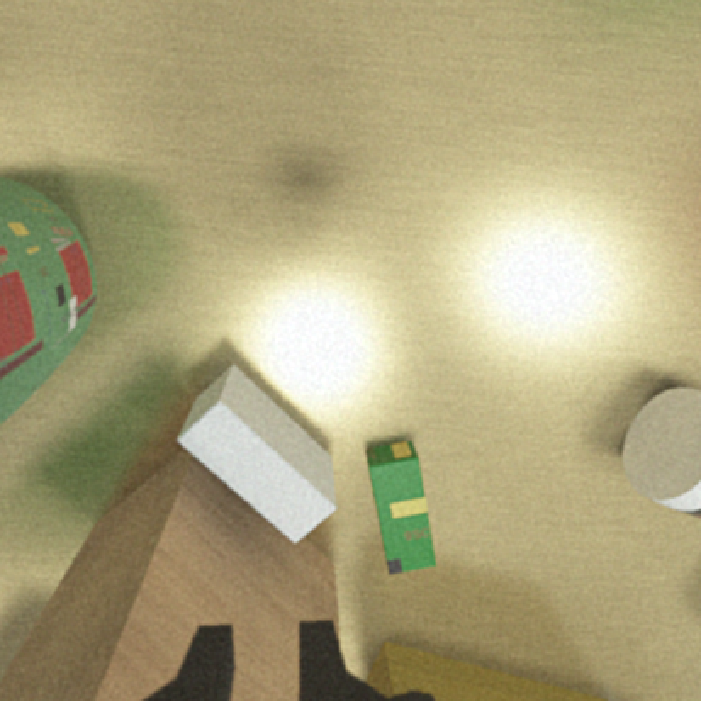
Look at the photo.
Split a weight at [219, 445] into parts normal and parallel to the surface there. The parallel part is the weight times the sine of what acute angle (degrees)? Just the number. 0
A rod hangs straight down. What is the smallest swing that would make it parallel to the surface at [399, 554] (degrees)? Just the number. 90
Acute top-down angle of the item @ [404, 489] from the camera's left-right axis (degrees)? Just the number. 80
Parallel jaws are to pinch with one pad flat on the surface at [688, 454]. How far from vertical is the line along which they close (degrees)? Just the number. 90
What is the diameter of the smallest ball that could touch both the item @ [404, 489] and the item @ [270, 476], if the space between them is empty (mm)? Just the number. 19
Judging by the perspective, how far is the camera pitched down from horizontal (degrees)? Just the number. 72
